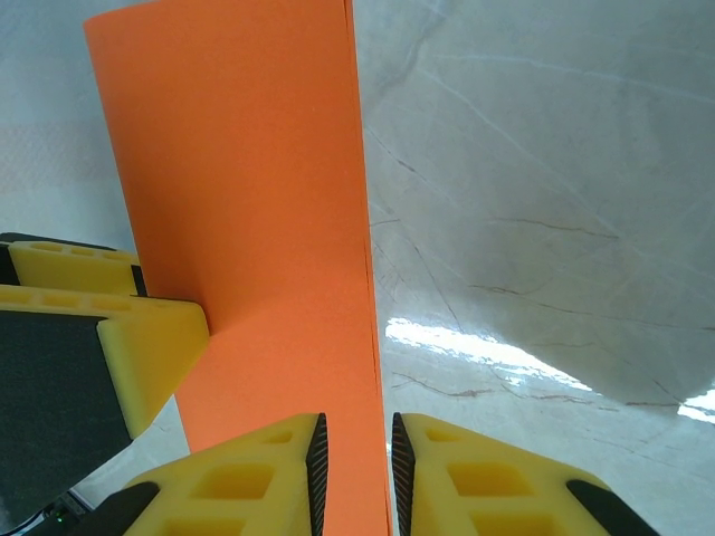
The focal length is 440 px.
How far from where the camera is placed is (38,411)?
10.5cm

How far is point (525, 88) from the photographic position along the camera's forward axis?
0.09 metres

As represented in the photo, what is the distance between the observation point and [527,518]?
0.06 m

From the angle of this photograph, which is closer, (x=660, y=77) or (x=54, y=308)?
(x=660, y=77)

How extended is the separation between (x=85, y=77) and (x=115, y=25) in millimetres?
65

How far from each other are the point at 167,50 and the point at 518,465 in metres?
0.13

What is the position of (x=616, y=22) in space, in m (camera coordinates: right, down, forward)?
(0.045, -0.042, 0.073)

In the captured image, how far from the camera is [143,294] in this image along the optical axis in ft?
0.57

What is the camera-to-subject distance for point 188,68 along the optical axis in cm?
11.9

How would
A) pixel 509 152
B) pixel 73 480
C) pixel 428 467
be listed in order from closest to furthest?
pixel 428 467, pixel 509 152, pixel 73 480

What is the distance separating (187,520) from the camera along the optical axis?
0.06 meters

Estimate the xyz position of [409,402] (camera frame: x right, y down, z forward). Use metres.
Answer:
(0.017, 0.039, 0.130)

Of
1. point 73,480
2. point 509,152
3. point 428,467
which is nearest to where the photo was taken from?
point 428,467

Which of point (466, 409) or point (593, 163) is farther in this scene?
point (466, 409)

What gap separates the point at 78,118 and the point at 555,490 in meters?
0.22

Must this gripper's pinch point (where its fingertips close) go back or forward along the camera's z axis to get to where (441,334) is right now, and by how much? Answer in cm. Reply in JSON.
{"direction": "forward", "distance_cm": 2.2}

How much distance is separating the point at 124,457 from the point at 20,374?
0.792 feet

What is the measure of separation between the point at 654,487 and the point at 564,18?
98 millimetres

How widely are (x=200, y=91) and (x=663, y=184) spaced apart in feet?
0.36

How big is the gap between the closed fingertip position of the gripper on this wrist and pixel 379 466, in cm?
6.0

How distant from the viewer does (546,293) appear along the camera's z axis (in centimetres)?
9.5

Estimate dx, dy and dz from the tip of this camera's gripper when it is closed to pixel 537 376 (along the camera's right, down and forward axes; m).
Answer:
(0.042, -0.010, 0.010)

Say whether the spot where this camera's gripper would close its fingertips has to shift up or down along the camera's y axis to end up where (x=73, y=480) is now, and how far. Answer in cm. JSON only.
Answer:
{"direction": "down", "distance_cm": 2.0}

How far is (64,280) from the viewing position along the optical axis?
15.9cm

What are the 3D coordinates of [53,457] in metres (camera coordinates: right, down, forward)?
(-0.075, 0.047, 0.110)

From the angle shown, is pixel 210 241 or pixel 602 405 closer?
pixel 602 405

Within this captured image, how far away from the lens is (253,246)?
0.13m
